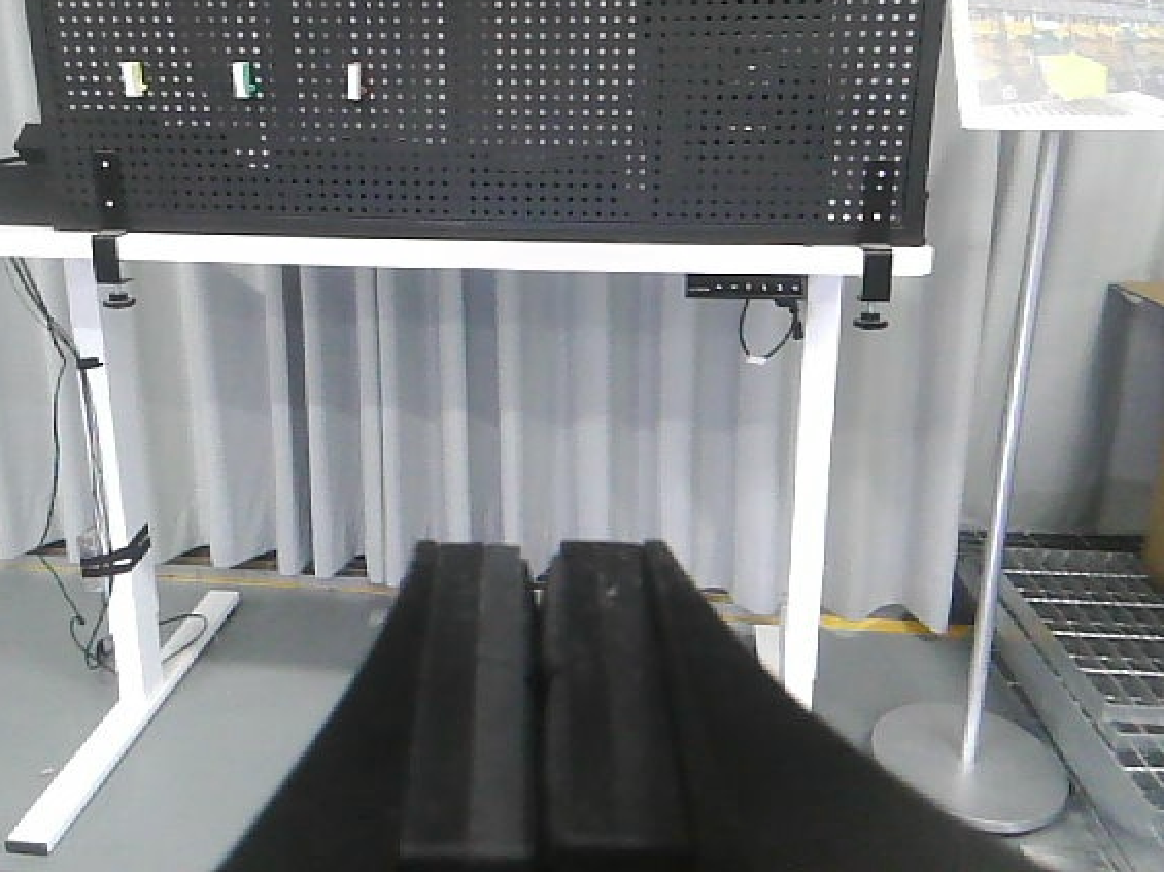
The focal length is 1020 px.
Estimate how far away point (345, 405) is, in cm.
197.9
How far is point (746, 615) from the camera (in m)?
1.961
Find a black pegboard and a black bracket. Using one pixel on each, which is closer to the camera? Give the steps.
Black pegboard: at (734, 93), depth: about 110.3 cm
Black bracket: at (112, 563), depth: about 158.2 cm
Comparison: 110.3 < 158.2
Answer: black pegboard
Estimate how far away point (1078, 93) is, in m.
1.229
